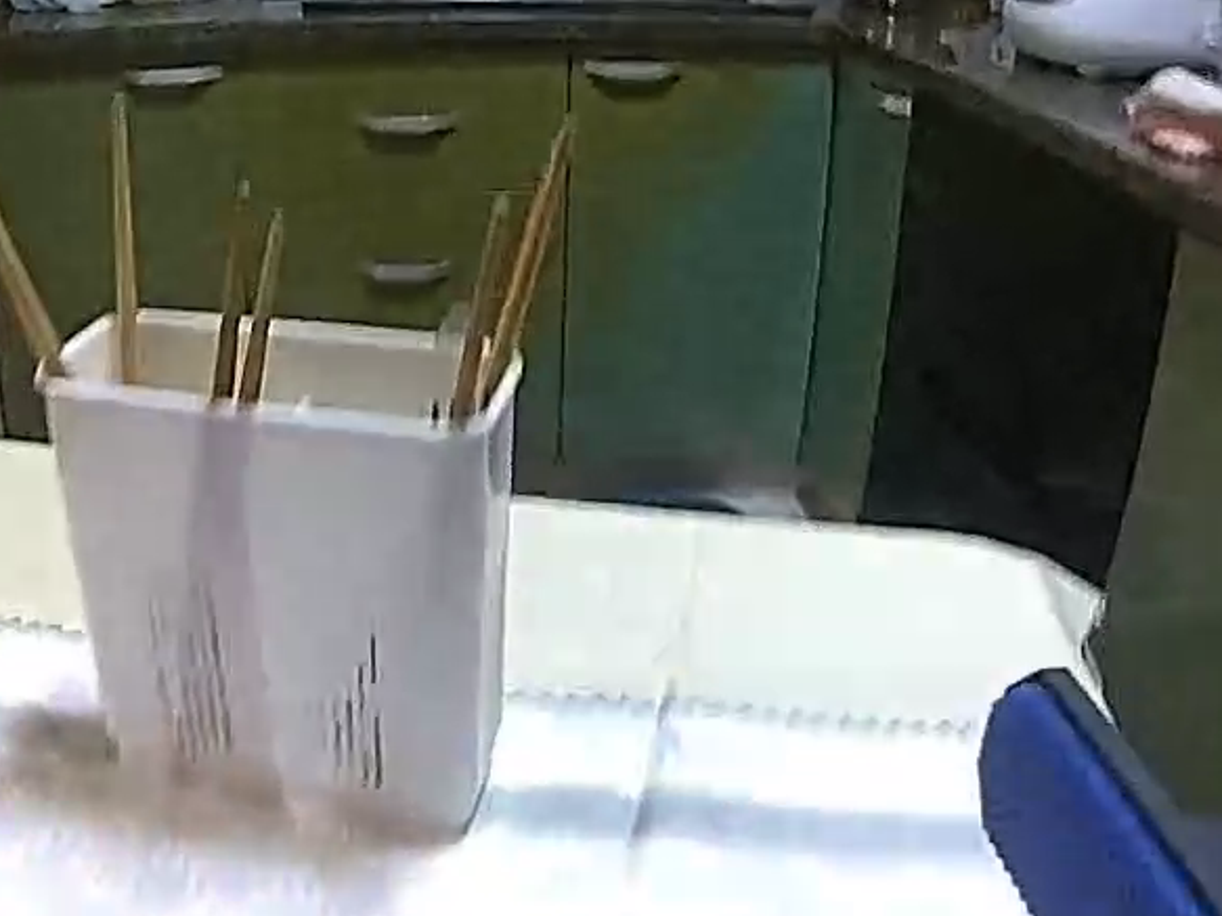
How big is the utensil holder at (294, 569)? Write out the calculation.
Physical span: about 16.0 cm
Opposite edges: (252, 784), (292, 320)
Span in pixels = sqrt((292 - 252)^2 + (784 - 320)^2) = 466 px
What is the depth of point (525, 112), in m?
1.82
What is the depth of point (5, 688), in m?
0.49
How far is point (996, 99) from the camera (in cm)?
128.9
